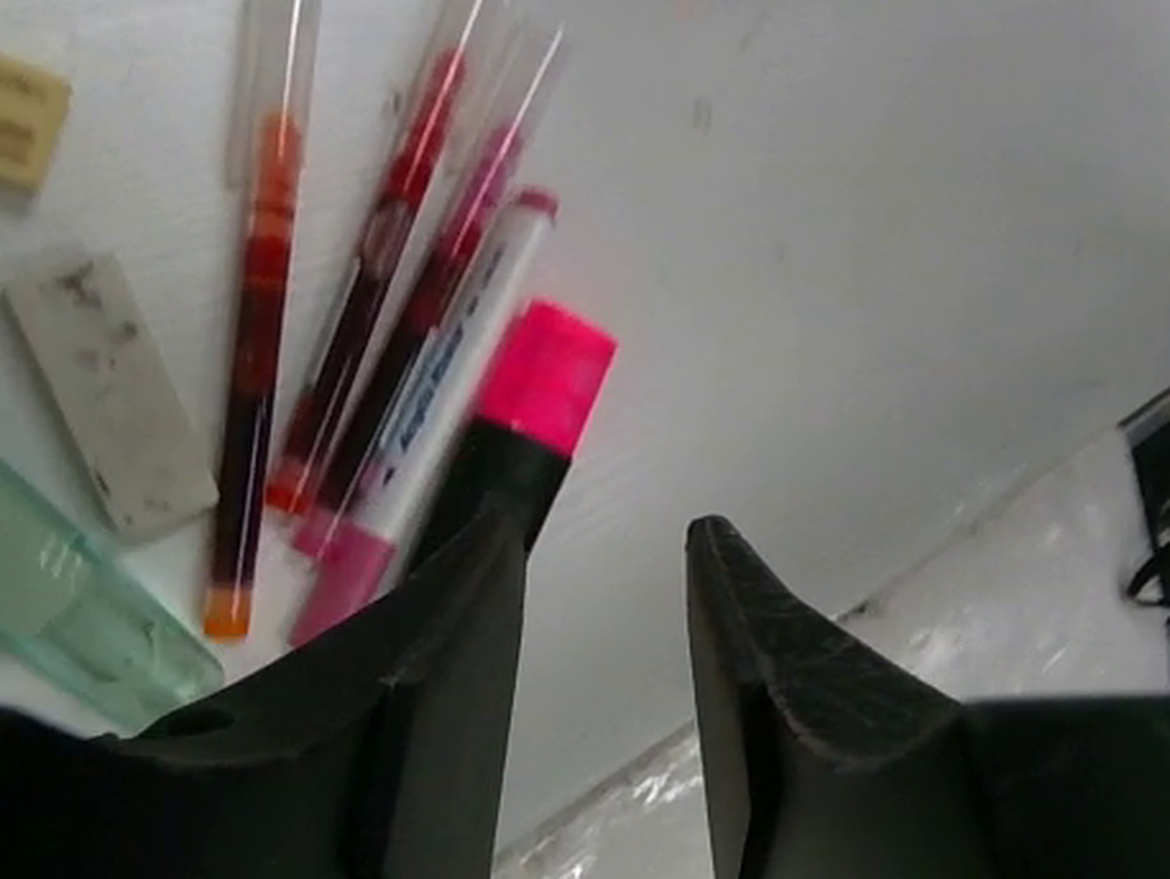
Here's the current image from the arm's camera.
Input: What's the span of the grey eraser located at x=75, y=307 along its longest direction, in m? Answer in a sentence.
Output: In real life, the grey eraser located at x=75, y=307 is about 0.057 meters long.
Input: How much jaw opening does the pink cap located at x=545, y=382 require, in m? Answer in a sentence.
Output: The pink cap located at x=545, y=382 is approximately 0.026 meters in width.
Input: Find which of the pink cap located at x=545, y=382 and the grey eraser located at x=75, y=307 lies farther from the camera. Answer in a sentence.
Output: Of the pink cap located at x=545, y=382 and the grey eraser located at x=75, y=307, the one farther from the camera is the pink cap.
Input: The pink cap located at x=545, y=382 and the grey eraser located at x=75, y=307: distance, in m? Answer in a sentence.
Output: Taking depth into account, the pink cap located at x=545, y=382 and the grey eraser located at x=75, y=307 are 0.099 meters apart.
